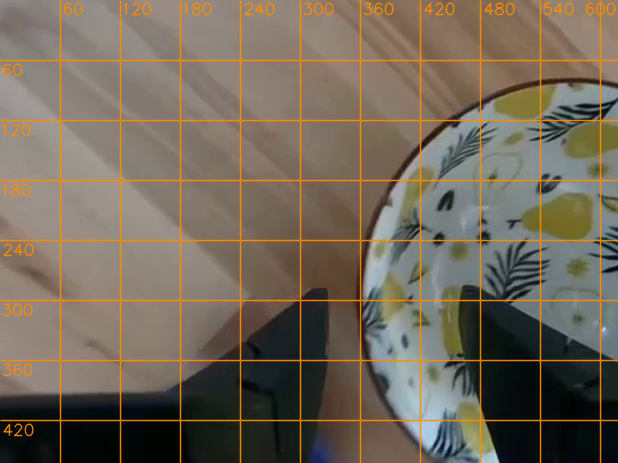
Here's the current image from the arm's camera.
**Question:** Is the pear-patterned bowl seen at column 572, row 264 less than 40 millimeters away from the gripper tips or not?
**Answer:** no

